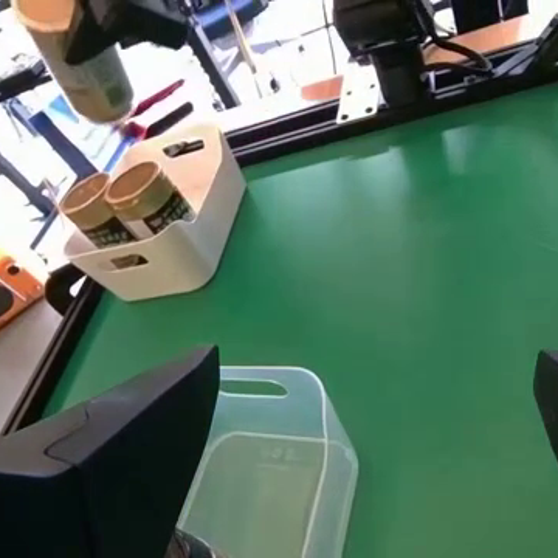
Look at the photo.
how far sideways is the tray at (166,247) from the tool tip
0.164 m to the left.
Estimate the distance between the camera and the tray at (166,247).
About 0.465 m.
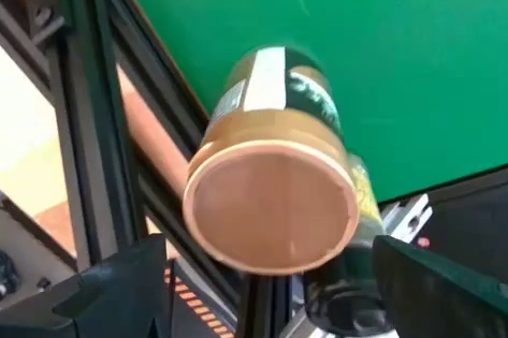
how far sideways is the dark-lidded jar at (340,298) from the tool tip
0.039 m to the right.
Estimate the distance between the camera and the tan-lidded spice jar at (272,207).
About 0.118 m.
